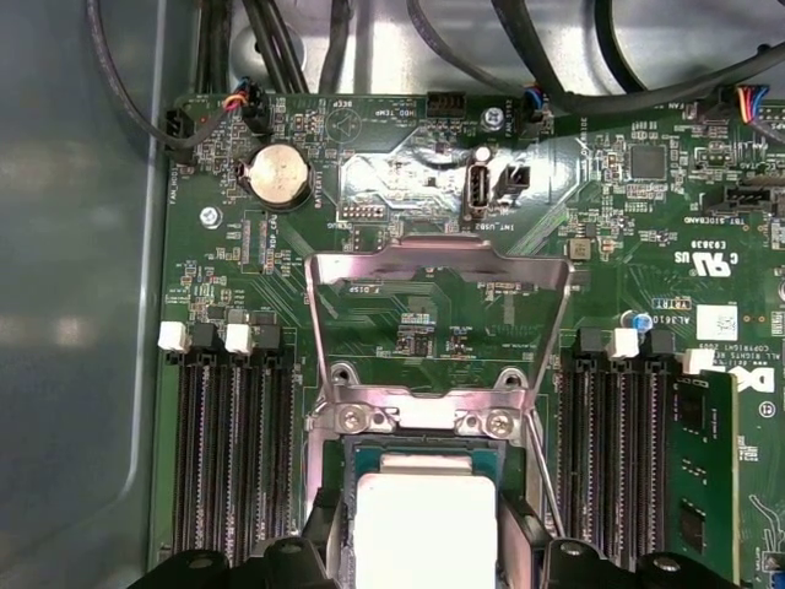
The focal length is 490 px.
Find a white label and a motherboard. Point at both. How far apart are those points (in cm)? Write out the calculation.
White label: at (718, 319), depth ≈ 15.7 cm
Motherboard: at (660, 203), depth ≈ 16.0 cm
Gap across the image ≈ 4.2 cm
Depth gap = 16.0 - 15.7 = 0.3 cm
Distance = sqrt(gap across the image^2 + depth gap^2) = sqrt(4.2^2 + 0.3^2) = 4.2 cm
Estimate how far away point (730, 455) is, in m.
0.124
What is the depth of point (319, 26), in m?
0.186
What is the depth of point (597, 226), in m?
0.160
